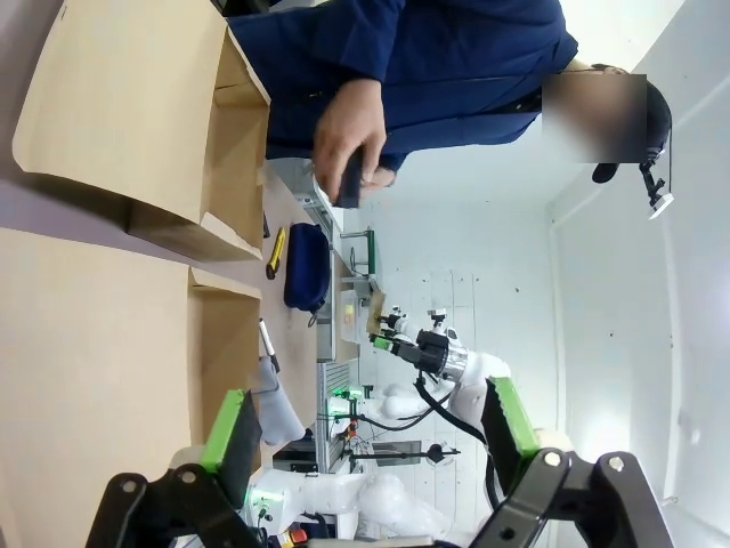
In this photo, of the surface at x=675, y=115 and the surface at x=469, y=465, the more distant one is the surface at x=469, y=465.
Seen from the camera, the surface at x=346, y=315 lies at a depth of 219 centimetres.
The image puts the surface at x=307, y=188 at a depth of 140 centimetres.
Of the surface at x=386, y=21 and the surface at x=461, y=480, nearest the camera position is the surface at x=386, y=21.
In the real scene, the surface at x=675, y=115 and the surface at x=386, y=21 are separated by 224 centimetres, point to point.
